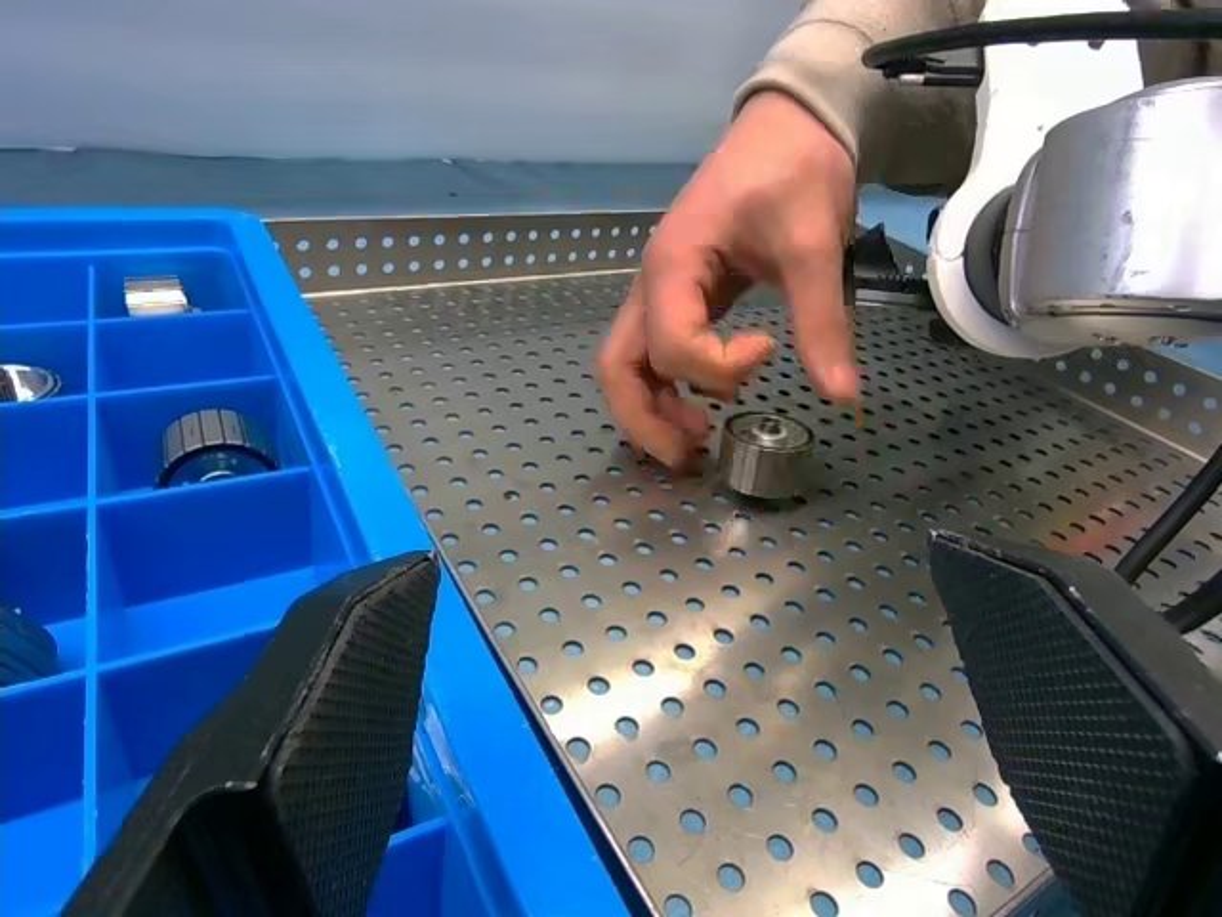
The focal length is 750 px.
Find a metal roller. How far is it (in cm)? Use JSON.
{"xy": [766, 447], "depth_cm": 32.0}
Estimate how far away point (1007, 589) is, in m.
0.09
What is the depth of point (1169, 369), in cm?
42.6
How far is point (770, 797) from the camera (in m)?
0.21
